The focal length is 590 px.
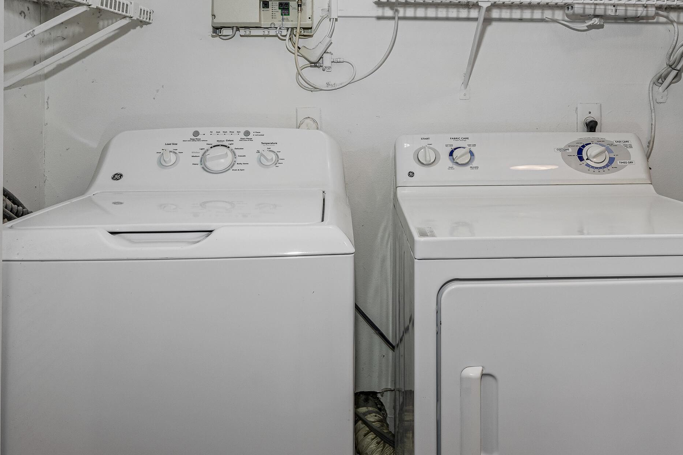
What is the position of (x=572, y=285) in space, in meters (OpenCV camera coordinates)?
(0.42, 0.10, 1.04)

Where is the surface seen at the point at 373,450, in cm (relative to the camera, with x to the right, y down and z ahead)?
(10, 66, 172)

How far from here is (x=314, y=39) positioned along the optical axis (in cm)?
179

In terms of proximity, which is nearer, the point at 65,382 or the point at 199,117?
the point at 65,382

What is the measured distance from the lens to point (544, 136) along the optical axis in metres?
1.67

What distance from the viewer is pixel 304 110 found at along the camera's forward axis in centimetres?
180

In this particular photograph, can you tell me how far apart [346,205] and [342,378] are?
0.53 m

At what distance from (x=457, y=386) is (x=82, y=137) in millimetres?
1409

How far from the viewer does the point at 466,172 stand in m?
1.62

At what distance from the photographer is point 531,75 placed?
1799 mm

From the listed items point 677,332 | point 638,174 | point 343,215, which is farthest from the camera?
point 638,174

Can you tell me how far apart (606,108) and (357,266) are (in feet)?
3.01

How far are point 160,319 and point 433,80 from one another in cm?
114

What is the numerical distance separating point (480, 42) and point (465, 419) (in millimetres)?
1194

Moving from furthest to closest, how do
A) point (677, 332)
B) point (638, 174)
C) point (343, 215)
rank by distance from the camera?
point (638, 174), point (343, 215), point (677, 332)

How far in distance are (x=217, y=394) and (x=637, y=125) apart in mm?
1508

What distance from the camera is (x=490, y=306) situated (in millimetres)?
1046

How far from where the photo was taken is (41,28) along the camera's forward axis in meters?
1.55

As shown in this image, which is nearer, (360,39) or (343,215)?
(343,215)

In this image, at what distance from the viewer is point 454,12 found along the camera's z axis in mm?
1779

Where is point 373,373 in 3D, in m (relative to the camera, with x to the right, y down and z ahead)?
(0.10, 0.46, 1.84)

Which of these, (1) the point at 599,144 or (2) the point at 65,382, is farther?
(1) the point at 599,144

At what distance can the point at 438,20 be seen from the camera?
1.78 meters
